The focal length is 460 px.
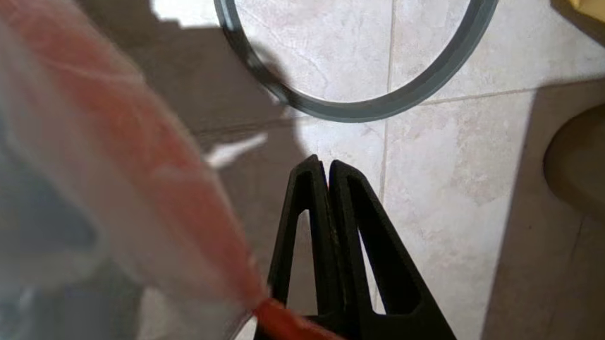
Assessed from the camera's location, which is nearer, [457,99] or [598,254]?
[457,99]

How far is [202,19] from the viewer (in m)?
0.368

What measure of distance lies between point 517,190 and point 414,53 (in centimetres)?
23.4

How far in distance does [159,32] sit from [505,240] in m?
0.474

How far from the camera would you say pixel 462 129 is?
1.605 ft

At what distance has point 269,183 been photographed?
0.445m

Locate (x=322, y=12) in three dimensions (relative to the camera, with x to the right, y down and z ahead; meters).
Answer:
(0.016, -0.133, 0.394)

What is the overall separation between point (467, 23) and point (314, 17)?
0.505 feet

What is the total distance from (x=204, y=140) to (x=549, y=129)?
38.9cm

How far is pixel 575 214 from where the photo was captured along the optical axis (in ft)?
1.977

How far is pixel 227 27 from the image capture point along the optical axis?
37.5cm

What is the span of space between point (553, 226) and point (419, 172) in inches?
9.36

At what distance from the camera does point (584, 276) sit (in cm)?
66.3

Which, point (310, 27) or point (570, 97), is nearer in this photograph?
point (310, 27)

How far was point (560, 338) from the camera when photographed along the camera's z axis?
710 mm

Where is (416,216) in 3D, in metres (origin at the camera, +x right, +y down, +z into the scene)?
(0.128, 0.052, 0.518)

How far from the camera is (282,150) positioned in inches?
17.13

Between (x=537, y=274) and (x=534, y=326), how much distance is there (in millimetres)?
105

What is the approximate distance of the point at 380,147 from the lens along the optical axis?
1.534 ft

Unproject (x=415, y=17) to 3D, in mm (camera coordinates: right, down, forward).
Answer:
(102, -138, 422)

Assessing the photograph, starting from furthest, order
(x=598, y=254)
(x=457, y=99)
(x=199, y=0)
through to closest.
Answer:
1. (x=598, y=254)
2. (x=457, y=99)
3. (x=199, y=0)

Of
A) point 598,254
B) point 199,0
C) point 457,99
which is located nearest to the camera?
point 199,0

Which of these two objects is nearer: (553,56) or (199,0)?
(199,0)
